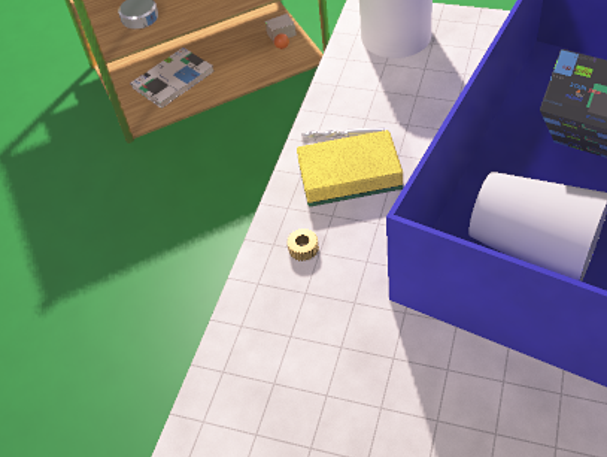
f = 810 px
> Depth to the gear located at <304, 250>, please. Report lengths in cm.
Around 76.1 cm.
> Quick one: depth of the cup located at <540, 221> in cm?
Around 67.3 cm.
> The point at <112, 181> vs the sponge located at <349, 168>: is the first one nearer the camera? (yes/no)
No.
